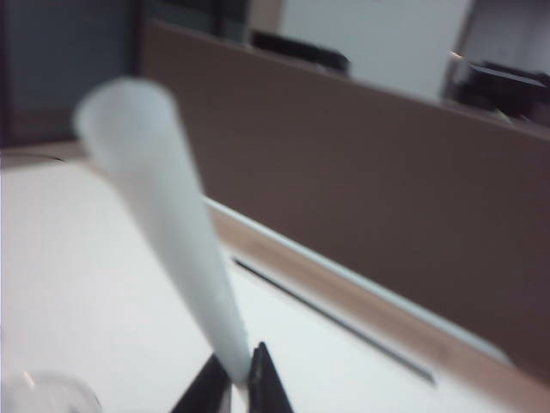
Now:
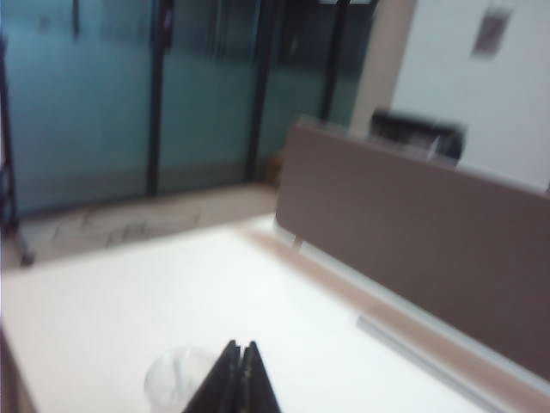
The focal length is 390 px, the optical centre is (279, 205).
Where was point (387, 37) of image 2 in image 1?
out of view
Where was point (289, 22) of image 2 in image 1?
out of view
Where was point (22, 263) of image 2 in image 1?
out of view
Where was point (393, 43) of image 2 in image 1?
out of view
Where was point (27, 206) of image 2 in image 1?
out of view
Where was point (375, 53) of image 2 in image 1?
out of view
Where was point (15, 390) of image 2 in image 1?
out of view
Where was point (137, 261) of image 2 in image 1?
out of view
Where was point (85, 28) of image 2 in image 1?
out of view
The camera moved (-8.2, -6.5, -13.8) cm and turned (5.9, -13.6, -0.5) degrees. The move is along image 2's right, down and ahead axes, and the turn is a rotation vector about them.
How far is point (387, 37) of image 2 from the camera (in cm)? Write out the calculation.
Same point in image 1: out of view, so can't triangulate
Depth ≈ 367.7 cm
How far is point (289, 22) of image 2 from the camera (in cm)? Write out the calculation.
Same point in image 1: out of view, so can't triangulate
Depth ≈ 349.5 cm
